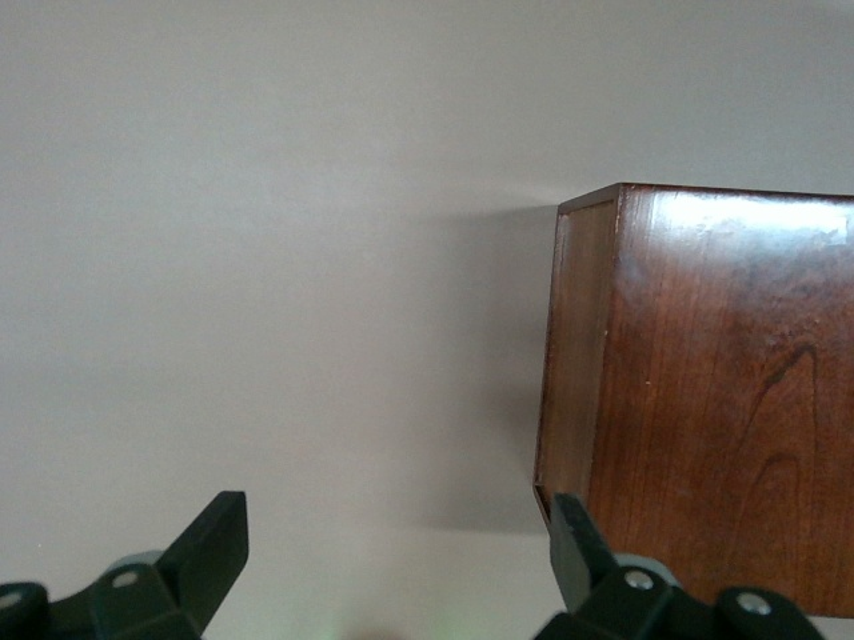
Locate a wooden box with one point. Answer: (707, 400)
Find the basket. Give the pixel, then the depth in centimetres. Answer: This photo doesn't show any basket.
